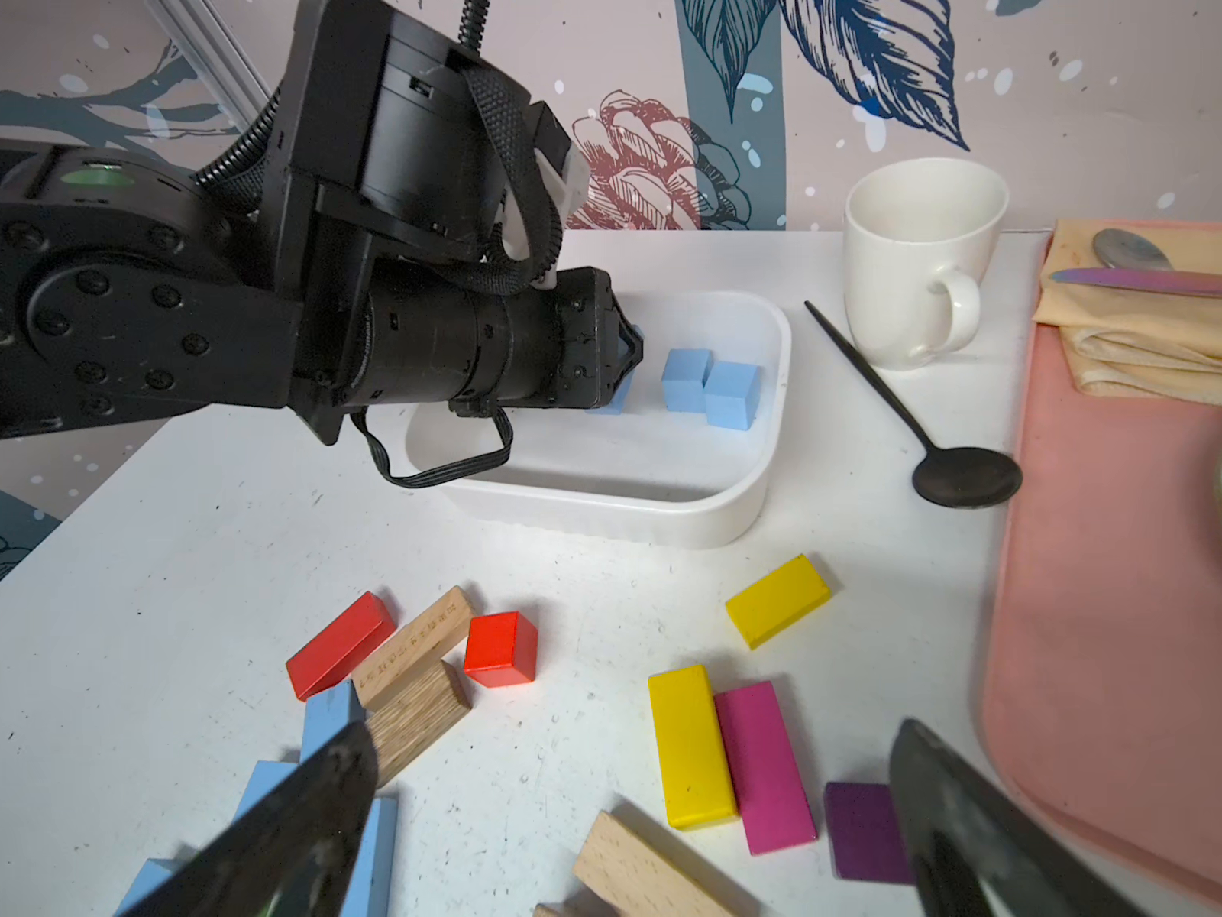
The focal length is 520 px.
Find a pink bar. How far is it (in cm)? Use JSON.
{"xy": [752, 727], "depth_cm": 23.7}
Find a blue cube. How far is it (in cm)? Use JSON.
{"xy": [732, 390], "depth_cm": 33.7}
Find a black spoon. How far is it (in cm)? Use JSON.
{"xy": [961, 479], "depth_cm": 27.7}
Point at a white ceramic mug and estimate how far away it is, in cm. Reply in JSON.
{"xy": [925, 212], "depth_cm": 32.2}
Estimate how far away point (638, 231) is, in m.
0.54
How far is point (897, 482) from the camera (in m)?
0.31
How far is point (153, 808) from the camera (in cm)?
30.2
